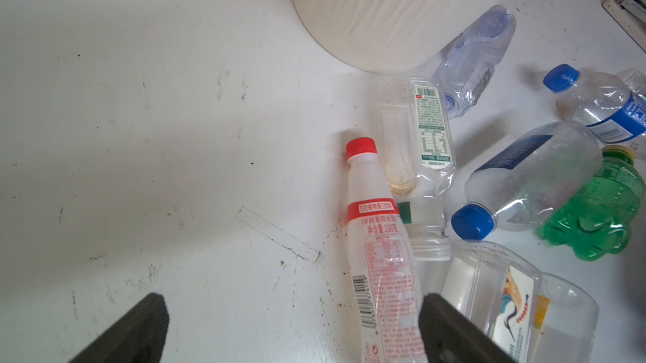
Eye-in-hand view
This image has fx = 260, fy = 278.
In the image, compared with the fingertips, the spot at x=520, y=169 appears higher.
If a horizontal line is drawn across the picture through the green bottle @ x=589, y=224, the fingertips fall below it.
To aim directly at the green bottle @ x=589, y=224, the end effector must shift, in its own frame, down.
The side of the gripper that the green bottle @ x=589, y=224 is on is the right.
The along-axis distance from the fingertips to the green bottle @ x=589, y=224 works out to 14.5 centimetres.
